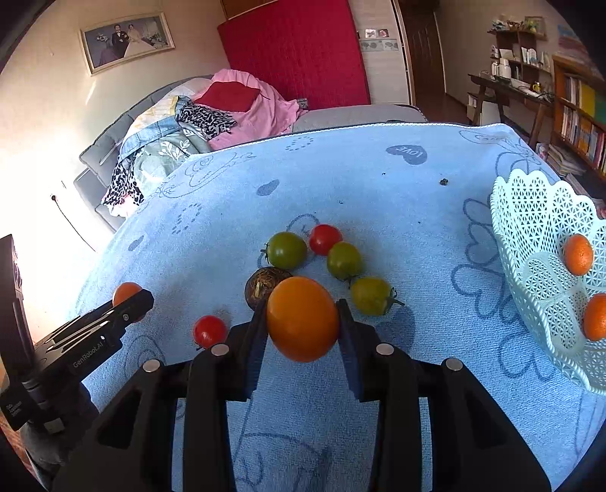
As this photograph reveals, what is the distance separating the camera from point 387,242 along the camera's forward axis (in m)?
0.201

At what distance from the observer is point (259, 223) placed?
0.874 ft

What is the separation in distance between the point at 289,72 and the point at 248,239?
3.065m

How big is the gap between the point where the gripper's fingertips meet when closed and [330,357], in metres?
0.045

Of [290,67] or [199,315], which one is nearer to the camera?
[199,315]

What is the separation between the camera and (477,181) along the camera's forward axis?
219mm

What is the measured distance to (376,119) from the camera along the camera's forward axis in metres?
1.437

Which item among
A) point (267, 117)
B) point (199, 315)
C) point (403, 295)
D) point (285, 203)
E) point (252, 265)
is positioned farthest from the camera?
point (267, 117)

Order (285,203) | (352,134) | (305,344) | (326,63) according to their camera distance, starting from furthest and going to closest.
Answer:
(326,63), (352,134), (285,203), (305,344)

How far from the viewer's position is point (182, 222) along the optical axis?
31.3cm

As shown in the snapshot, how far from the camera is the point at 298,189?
0.297m

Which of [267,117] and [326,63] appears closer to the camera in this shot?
[267,117]

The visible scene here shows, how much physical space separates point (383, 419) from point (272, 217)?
0.243 m

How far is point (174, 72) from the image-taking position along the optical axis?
166.9cm

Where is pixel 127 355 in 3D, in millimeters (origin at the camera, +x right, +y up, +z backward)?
(-177, -110, -172)

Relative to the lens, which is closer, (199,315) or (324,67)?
(199,315)

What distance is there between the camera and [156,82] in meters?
1.520

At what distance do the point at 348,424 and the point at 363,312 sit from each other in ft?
0.252

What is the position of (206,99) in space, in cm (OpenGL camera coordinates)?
(-69.4, 110.5, -136.9)

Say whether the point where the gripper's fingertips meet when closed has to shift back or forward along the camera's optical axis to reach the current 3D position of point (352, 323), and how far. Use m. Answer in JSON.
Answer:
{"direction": "back", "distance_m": 0.036}

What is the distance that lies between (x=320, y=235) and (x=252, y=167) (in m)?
0.240

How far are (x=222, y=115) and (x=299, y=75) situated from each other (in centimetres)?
182.8

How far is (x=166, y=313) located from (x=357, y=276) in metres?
0.187

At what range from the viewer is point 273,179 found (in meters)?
0.328

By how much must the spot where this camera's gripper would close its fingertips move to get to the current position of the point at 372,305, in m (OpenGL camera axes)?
(0.046, 0.000, -0.014)

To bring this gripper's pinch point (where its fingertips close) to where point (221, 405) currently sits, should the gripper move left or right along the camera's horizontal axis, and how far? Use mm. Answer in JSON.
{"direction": "left", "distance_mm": 24}

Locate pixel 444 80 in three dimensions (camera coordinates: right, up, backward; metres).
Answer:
(3.074, 3.583, -3.281)
